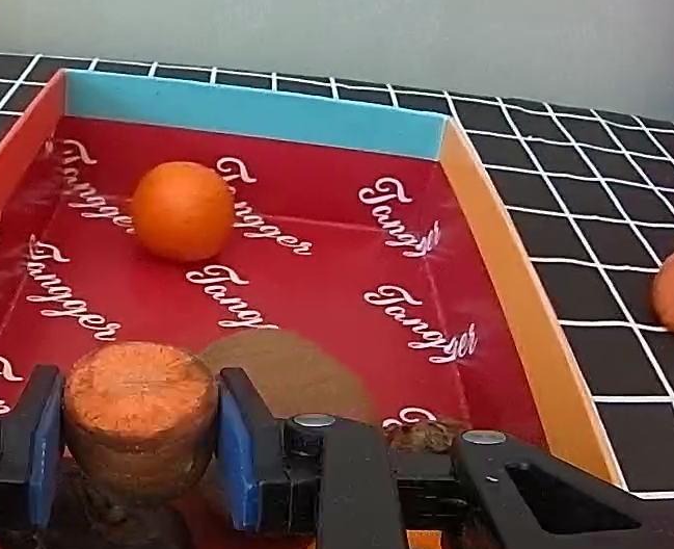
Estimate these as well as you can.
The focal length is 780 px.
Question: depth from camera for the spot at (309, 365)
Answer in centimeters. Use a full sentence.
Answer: The range from the camera to the spot at (309, 365) is 19.8 centimetres.

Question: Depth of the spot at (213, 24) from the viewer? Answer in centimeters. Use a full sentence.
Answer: The range from the camera to the spot at (213, 24) is 52.4 centimetres.

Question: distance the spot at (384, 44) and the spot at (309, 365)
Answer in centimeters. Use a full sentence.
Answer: Between the spot at (384, 44) and the spot at (309, 365), the distance is 39.5 centimetres.

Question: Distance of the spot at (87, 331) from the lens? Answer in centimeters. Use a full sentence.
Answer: The camera is separated from the spot at (87, 331) by 25.5 centimetres.

